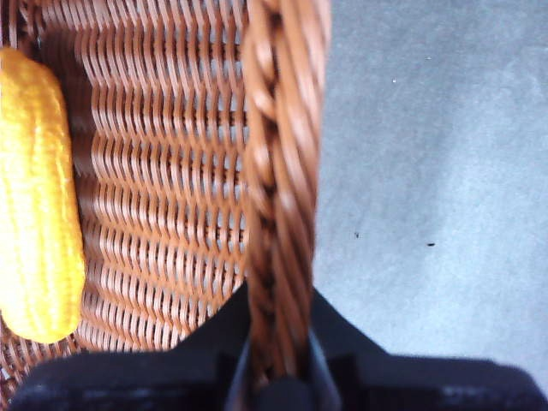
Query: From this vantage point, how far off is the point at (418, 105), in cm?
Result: Estimated at 27.0 cm.
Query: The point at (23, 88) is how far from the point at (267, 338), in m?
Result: Looks like 0.175 m.
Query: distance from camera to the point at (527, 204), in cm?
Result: I'd say 27.4 cm.
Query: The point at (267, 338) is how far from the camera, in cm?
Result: The depth is 9.1 cm.
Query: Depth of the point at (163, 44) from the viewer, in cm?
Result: 17.4 cm or so.
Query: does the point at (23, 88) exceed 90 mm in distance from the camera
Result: yes
